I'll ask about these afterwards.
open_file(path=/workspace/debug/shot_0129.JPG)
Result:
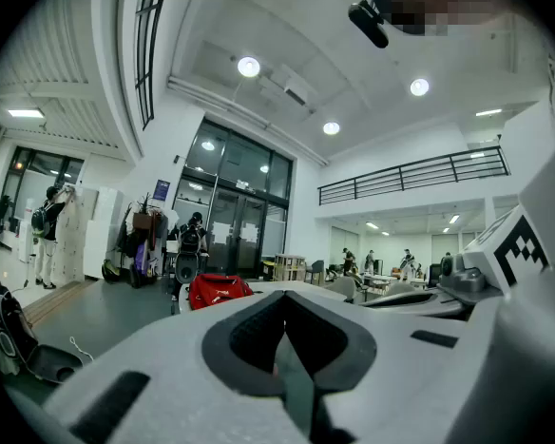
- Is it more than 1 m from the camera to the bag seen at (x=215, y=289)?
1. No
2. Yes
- 1.
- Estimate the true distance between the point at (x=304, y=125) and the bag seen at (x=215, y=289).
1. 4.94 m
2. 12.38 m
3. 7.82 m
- 1.
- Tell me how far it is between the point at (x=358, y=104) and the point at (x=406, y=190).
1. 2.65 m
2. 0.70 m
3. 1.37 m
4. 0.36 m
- 1.
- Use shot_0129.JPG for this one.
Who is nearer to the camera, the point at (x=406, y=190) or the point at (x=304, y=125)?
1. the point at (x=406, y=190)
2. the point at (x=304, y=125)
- 1.
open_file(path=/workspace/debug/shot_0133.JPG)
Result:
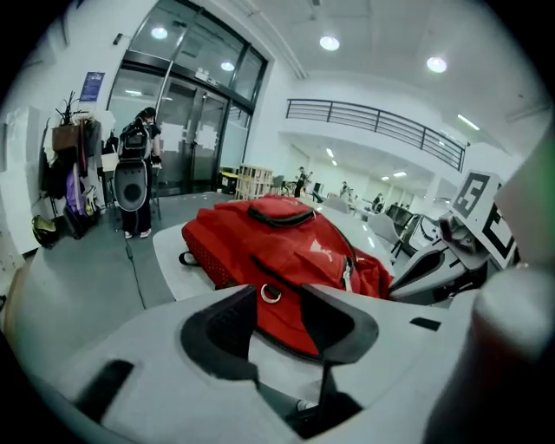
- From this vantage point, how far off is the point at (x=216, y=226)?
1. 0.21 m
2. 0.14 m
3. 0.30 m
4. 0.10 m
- 1.
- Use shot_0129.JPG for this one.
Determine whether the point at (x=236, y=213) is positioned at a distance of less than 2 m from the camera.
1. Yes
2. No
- 2.
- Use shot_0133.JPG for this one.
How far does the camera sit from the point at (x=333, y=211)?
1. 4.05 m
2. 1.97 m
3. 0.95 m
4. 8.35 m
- 3.
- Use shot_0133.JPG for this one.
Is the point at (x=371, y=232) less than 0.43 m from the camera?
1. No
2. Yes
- 1.
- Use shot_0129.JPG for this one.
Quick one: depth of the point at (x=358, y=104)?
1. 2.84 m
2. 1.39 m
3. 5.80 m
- 1.
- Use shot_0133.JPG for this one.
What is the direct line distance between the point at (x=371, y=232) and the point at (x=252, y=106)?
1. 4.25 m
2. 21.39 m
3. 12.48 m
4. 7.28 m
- 1.
